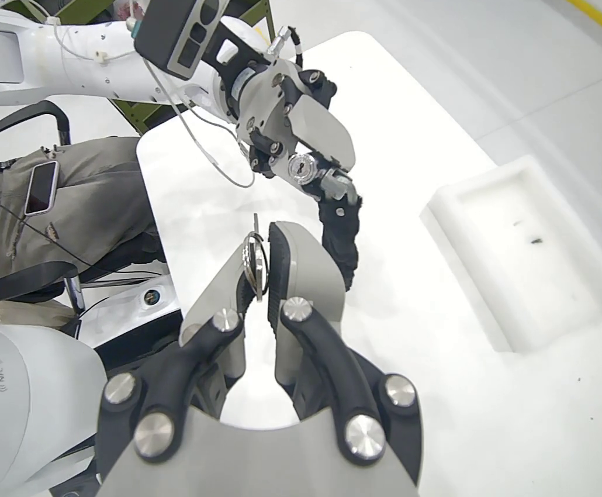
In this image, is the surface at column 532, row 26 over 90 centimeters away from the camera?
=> yep
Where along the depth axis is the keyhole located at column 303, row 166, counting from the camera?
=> 16.9 centimeters
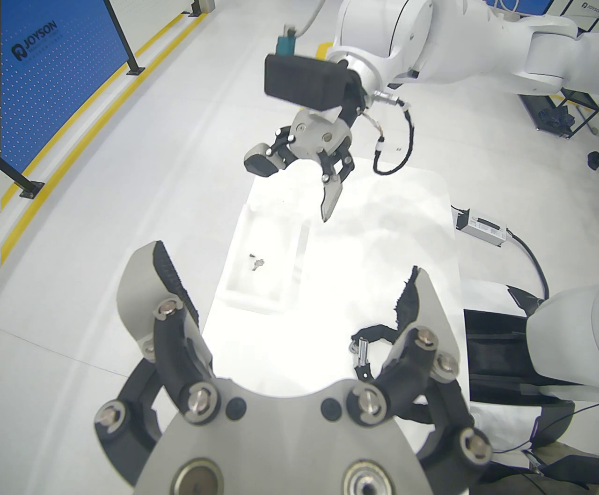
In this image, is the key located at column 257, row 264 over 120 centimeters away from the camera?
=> nope
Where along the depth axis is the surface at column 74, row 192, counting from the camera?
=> 144.1 centimeters
